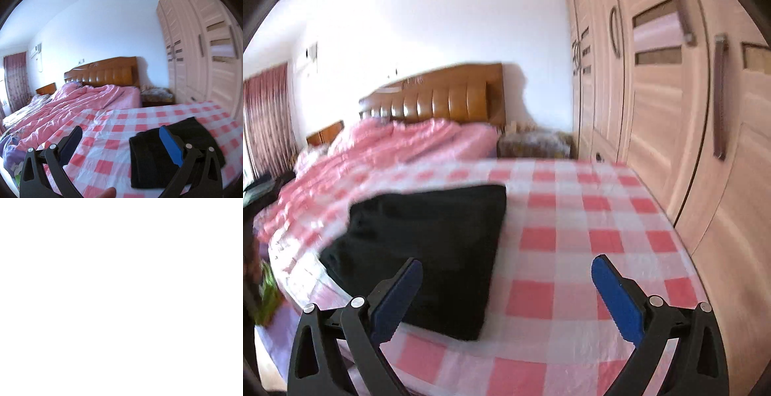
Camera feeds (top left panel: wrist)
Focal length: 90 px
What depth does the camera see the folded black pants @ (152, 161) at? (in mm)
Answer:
192 mm
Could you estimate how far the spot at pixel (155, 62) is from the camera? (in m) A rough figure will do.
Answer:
1.65 m
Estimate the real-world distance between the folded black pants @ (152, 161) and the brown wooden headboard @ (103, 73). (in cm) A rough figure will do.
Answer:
178 cm
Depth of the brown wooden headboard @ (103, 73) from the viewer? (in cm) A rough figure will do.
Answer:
178 cm
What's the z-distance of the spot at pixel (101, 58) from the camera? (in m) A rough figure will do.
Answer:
1.82 m
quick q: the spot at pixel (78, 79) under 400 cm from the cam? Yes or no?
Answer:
Yes
